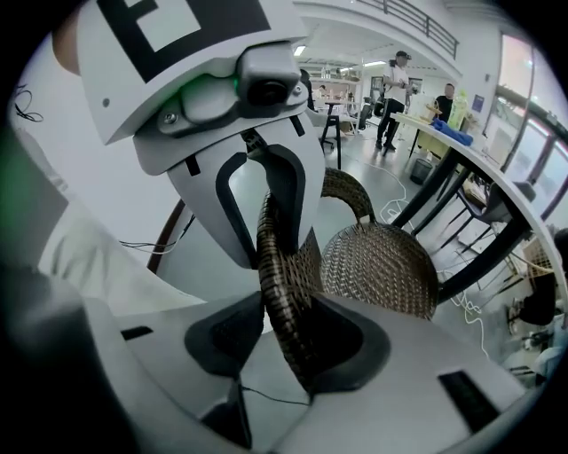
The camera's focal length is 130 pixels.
Of the spot at (225, 290) and the spot at (165, 216), which sits deeper in the scene? -> The spot at (165, 216)
what is distance of the spot at (379, 190) to the camera -> 49.2 inches
please estimate depth for the spot at (332, 131) -> 45.5 inches
distance from camera to the spot at (202, 170)? -> 3.2 inches
The spot at (300, 207) — depth? -> 4.5 inches
Need depth of the spot at (327, 160) from the camera. -> 67.5 inches
Can you measure the spot at (379, 190) to the spot at (300, 207)? -> 61.1 inches
